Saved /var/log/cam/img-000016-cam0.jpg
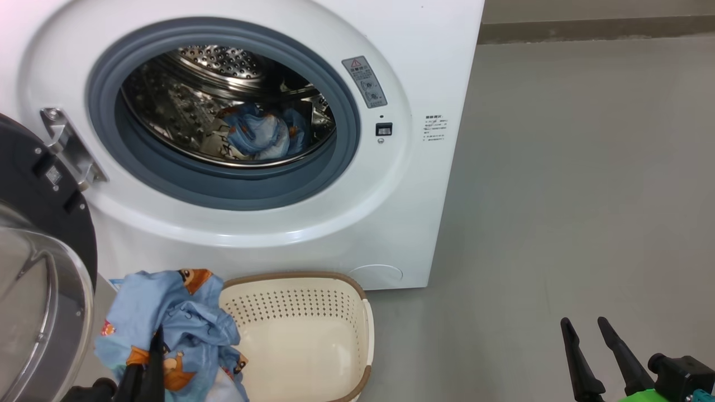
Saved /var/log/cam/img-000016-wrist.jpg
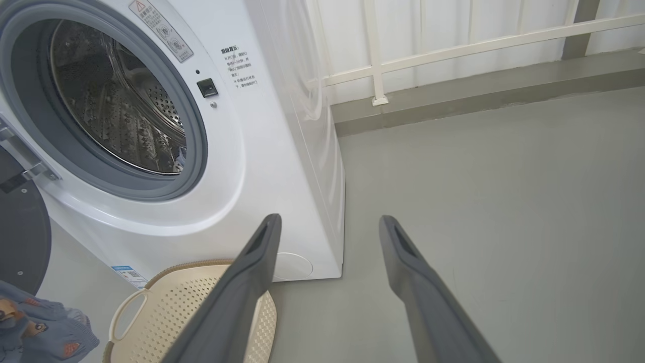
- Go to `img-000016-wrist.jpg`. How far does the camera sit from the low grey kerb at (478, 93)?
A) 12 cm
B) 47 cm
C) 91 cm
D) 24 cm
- C) 91 cm
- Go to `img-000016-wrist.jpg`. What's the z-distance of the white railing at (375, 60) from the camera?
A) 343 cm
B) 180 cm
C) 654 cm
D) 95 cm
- D) 95 cm
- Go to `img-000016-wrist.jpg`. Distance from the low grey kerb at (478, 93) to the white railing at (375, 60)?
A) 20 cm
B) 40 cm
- B) 40 cm
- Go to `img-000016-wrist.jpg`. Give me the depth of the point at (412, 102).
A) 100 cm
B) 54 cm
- A) 100 cm
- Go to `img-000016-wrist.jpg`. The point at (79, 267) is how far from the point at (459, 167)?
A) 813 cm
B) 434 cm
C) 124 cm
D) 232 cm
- C) 124 cm
